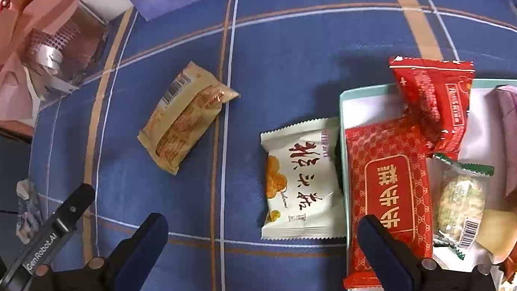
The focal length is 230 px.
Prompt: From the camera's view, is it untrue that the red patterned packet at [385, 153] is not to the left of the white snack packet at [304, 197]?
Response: No.

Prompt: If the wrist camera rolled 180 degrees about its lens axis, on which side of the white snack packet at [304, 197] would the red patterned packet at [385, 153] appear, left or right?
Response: Left.

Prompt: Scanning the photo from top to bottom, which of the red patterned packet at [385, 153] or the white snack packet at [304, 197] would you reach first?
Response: The red patterned packet.

